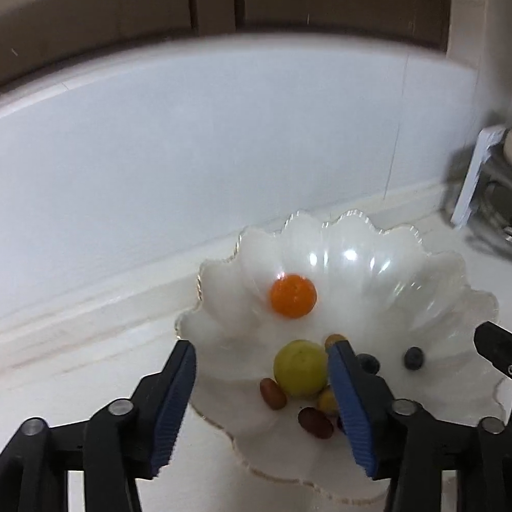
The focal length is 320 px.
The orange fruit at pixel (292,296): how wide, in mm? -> Around 47 mm.
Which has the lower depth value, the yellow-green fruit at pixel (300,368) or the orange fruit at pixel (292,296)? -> The yellow-green fruit.
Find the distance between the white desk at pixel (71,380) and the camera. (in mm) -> Around 269 mm.
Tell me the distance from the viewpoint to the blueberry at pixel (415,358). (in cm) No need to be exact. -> Around 26 cm.
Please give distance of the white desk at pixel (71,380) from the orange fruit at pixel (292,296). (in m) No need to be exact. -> Around 0.25 m.
